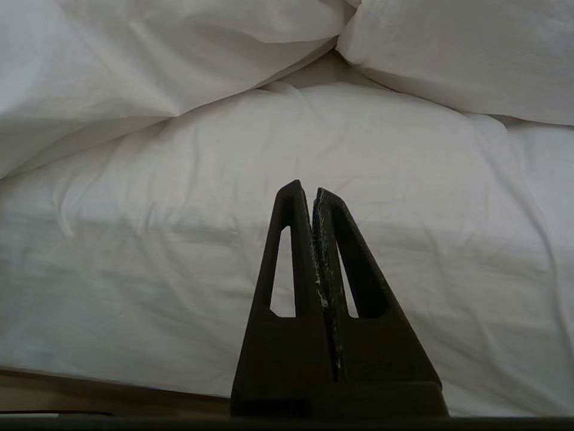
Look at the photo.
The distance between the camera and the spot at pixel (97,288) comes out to 313 mm.
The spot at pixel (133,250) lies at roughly 287 mm from the camera.
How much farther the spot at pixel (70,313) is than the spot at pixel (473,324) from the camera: 70 mm.
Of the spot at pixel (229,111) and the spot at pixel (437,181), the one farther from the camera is the spot at pixel (229,111).
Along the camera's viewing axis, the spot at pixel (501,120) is 305 mm out.
